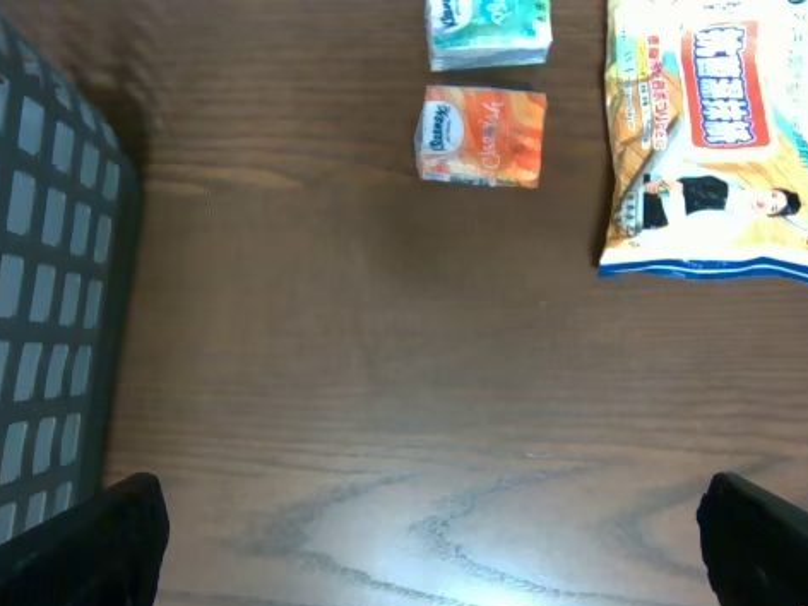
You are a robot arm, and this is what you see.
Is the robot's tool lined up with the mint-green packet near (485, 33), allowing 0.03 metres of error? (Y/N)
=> N
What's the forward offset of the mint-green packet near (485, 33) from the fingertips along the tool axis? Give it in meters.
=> 0.297
